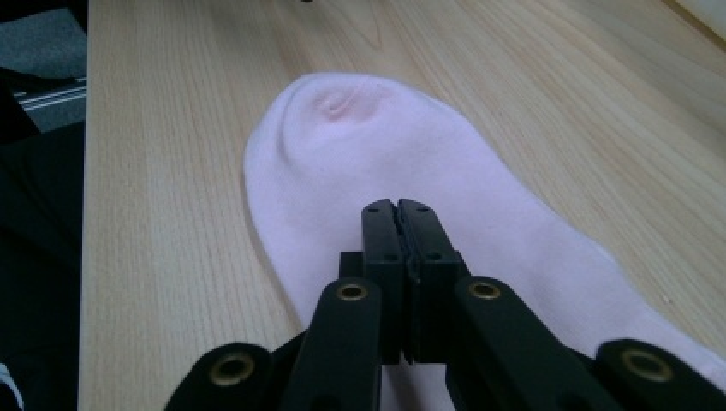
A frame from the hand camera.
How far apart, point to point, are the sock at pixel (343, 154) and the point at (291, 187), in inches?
0.8
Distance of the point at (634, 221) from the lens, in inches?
4.7
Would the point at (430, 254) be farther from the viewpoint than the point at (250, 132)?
No.
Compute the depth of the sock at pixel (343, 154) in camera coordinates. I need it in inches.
5.1
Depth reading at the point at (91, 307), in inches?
4.3
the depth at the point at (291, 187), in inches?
4.9
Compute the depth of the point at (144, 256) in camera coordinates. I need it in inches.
4.6
